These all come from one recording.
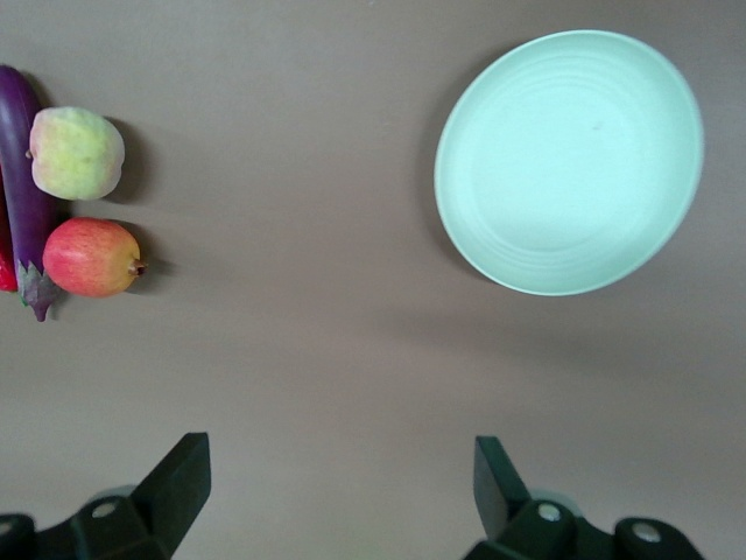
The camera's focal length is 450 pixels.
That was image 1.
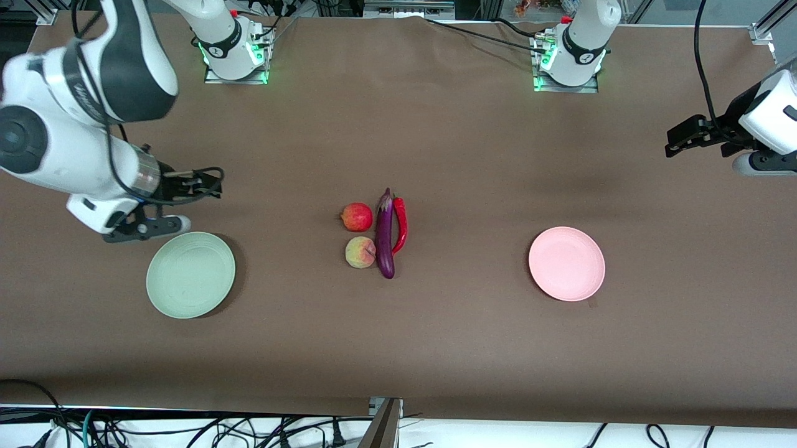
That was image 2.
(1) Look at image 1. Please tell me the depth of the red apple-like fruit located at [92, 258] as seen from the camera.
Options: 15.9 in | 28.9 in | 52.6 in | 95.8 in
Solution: 15.9 in
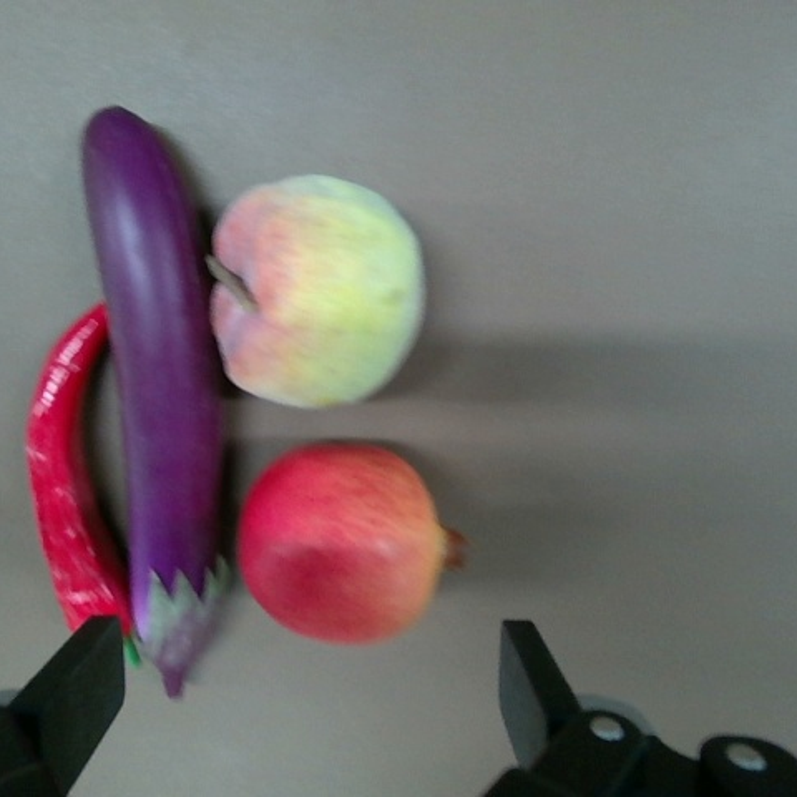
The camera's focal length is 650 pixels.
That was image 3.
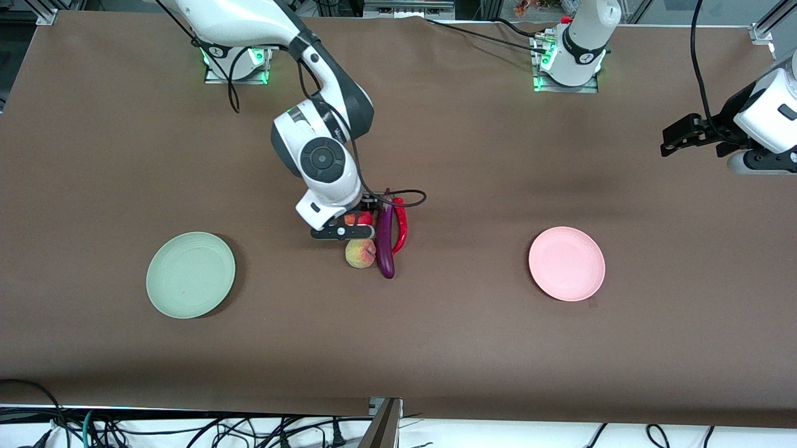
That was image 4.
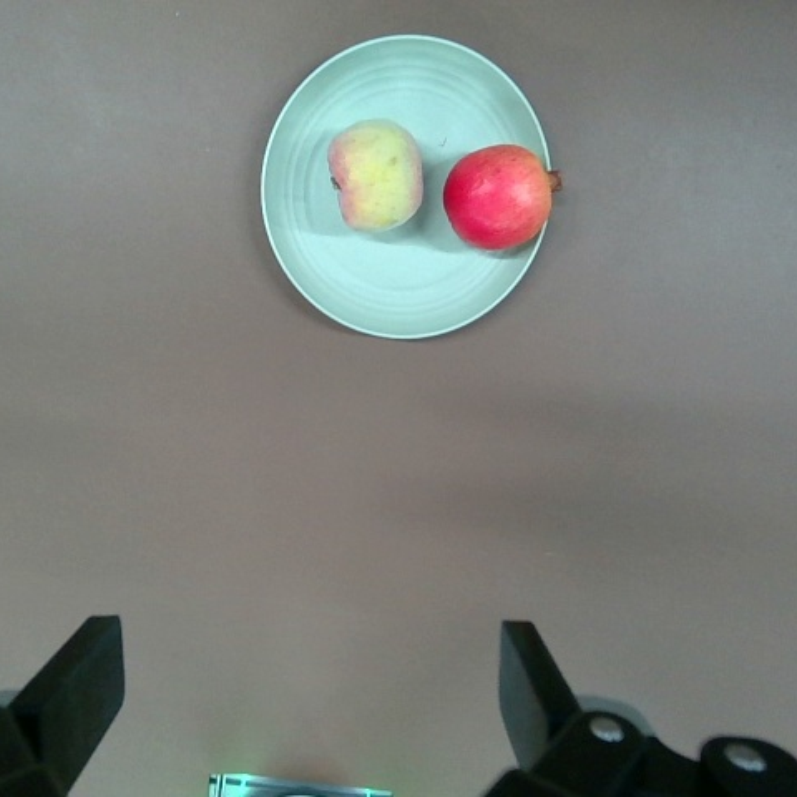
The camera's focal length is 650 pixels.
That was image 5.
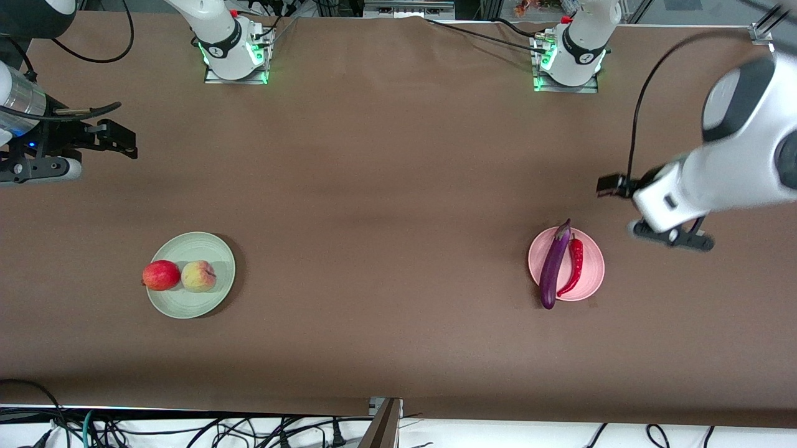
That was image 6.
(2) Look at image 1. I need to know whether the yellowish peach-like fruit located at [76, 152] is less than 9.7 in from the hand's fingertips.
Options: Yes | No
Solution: No
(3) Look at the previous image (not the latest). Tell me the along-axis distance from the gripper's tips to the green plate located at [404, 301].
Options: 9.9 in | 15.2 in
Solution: 15.2 in
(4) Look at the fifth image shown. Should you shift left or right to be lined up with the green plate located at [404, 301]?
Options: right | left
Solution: right
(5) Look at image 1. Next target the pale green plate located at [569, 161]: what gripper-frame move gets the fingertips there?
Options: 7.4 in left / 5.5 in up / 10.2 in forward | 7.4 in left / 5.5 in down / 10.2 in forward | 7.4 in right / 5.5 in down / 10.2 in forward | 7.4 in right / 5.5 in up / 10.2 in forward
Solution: 7.4 in right / 5.5 in up / 10.2 in forward
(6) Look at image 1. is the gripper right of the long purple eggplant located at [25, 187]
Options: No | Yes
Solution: Yes
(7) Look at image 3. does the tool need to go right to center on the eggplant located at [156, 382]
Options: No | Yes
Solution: No
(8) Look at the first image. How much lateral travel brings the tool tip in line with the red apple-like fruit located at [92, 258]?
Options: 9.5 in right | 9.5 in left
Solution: 9.5 in left
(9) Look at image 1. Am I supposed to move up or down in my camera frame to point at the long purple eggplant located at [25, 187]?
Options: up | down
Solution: up
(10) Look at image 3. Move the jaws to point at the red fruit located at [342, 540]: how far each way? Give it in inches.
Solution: 0.2 in right / 0.2 in up.
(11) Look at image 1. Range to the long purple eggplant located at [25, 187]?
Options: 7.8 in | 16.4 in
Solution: 16.4 in
